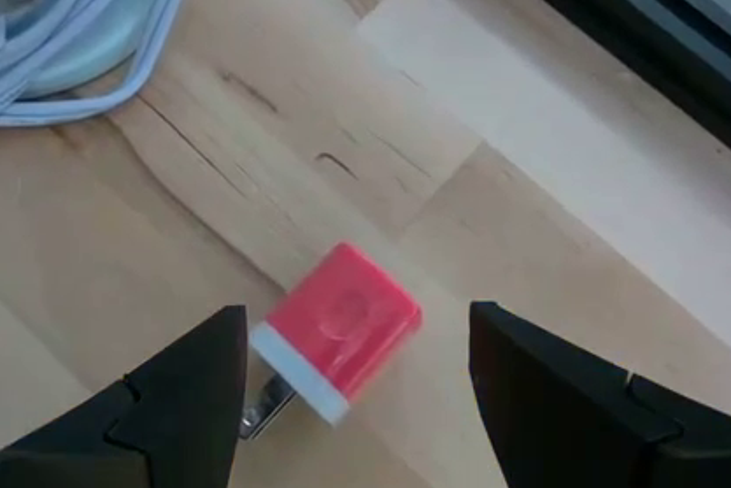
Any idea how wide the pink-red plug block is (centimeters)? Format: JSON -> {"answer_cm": 3.3}
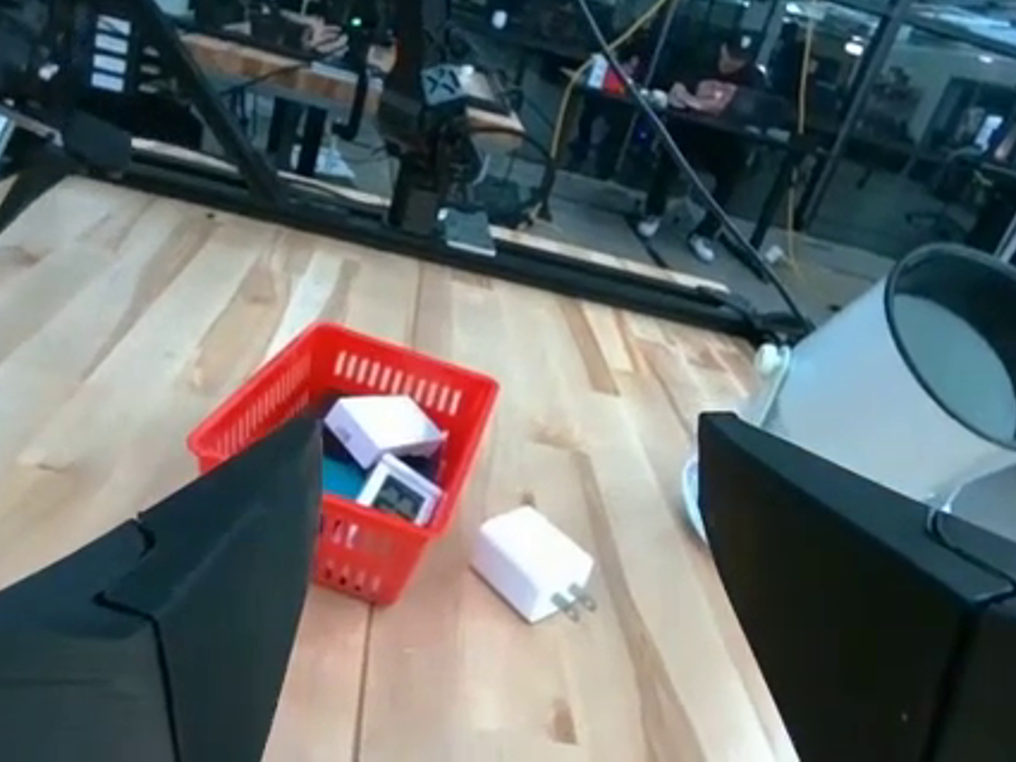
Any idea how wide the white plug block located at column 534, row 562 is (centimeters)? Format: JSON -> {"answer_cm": 4.2}
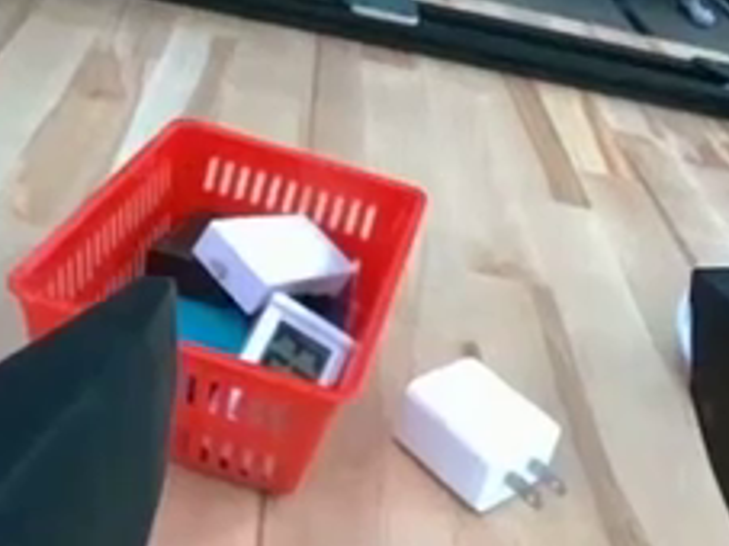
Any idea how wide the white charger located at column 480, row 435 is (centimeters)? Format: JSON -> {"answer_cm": 4.1}
